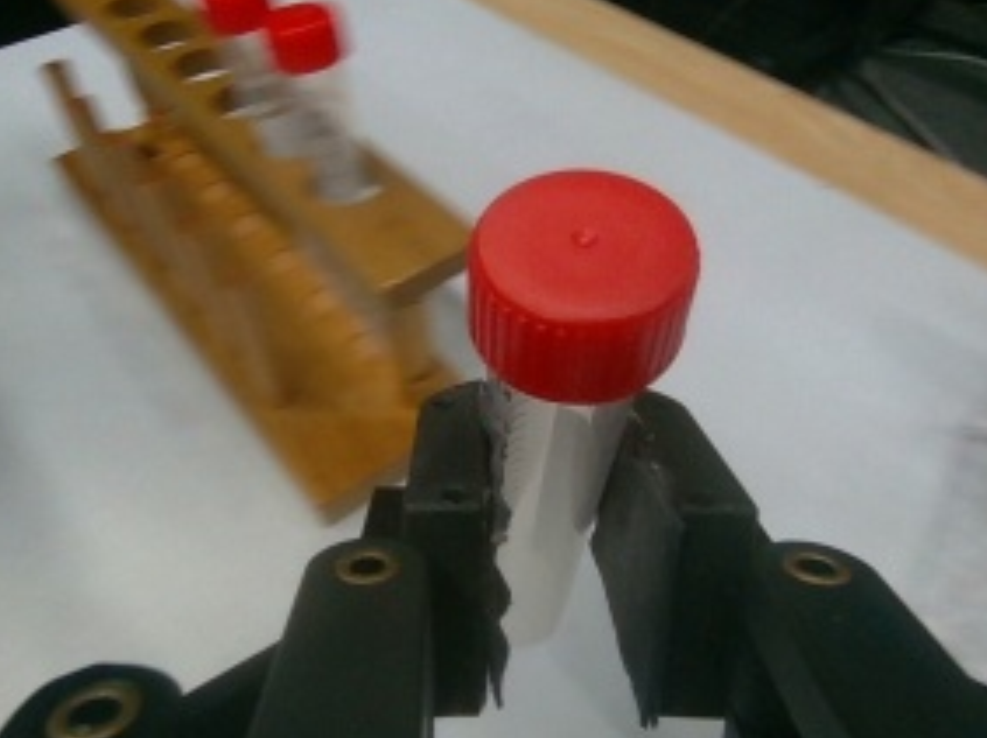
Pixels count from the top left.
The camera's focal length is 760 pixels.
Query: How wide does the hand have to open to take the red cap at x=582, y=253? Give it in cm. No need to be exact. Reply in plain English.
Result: The true width of the red cap at x=582, y=253 is 2 cm.
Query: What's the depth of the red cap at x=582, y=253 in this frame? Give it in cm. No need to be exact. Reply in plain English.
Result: Along the camera's viewing axis, the red cap at x=582, y=253 is 6 cm out.
